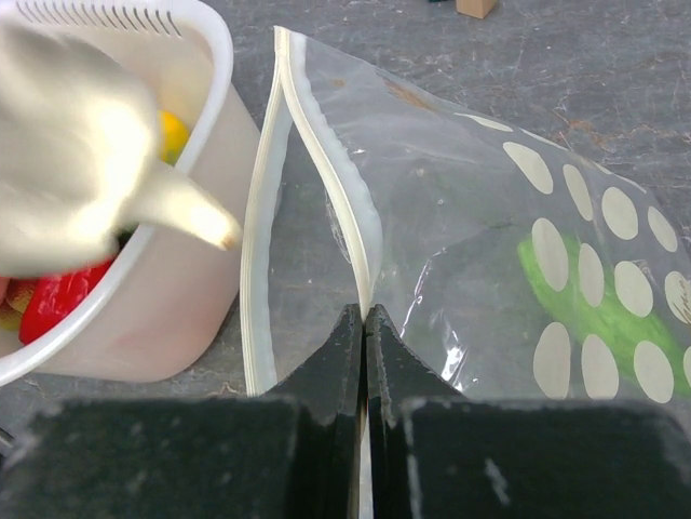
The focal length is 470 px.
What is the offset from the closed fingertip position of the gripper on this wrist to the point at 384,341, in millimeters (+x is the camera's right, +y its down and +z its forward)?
(3, 2, -41)

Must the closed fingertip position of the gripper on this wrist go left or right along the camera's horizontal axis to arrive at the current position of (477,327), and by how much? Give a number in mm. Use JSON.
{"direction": "right", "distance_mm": 49}

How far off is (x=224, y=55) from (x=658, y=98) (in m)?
0.325

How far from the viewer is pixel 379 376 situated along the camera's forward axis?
8.9 centimetres

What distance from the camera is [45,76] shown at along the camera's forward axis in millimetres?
138

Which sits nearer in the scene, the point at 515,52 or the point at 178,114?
the point at 515,52

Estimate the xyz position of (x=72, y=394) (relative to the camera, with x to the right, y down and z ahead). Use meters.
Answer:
(-0.231, 0.114, 0.407)

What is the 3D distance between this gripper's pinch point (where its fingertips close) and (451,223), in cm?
7.2

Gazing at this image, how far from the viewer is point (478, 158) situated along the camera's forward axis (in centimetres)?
21.6

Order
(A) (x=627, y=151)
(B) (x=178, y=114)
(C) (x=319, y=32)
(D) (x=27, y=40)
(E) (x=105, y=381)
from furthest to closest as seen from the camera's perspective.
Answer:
(C) (x=319, y=32), (B) (x=178, y=114), (E) (x=105, y=381), (A) (x=627, y=151), (D) (x=27, y=40)

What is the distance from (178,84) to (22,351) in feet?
0.818

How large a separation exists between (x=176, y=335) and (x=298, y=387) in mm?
276

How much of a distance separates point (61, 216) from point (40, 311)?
0.806 ft

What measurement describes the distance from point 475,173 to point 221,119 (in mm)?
168

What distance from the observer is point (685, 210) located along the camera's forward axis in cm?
31.1

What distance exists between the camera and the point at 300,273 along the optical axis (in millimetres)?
392

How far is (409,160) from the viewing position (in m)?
0.194

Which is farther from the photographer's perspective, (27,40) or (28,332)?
(28,332)

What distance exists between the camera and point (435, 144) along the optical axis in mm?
206

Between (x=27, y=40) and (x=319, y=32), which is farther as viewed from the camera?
(x=319, y=32)

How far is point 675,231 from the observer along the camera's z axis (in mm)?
307

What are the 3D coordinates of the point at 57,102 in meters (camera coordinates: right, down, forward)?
(-0.084, -0.046, 0.141)

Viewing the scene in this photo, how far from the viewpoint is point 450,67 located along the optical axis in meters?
0.427

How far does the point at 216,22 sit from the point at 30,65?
0.200 meters

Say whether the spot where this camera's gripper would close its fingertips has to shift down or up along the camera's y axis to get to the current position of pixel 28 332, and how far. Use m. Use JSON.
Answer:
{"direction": "down", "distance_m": 0.036}

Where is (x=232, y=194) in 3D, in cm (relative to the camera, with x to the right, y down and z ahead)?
(-7.8, -4.6, 33.1)

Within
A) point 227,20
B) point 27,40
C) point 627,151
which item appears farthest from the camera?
point 227,20
